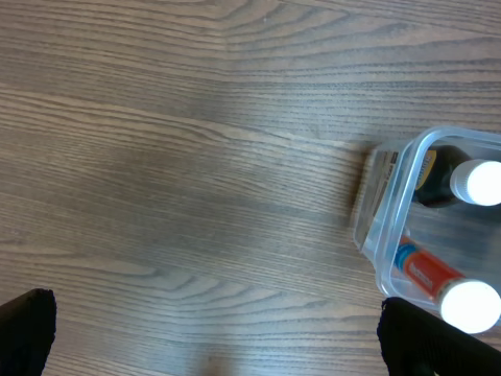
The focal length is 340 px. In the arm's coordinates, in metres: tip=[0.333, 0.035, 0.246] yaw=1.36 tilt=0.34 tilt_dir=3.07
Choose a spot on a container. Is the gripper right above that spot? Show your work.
Container: at (467, 233)
Going straight down, the gripper lands at: (227, 191)
Offset right in the image ≈ 0.242 m
Offset up in the image ≈ -0.038 m
Image right, in the arm's axes = (cos(yaw), sin(yaw)) = (cos(1.36), sin(1.36)) = (0.209, 0.978)
Image up, in the arm's axes = (-sin(yaw), cos(yaw)) = (-0.978, 0.209)
Move = offset right × image right + offset up × image up = 0.242 × (0.209, 0.978) + (-0.038) × (-0.978, 0.209) = (0.088, 0.229) m
Goal = tip + move = (0.333, 0.035) + (0.088, 0.229) = (0.421, 0.264) m
Length of the move = √(0.088² + 0.229²) = 0.245 m
Lined up (within 0.02 m)? 0.245 ≥ 0.02, so no
